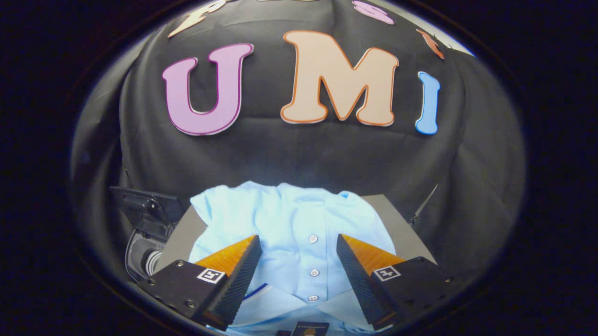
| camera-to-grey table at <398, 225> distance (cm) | 19 |
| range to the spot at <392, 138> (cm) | 41 |
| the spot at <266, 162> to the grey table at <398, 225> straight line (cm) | 36 |
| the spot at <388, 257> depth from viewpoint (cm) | 8 |
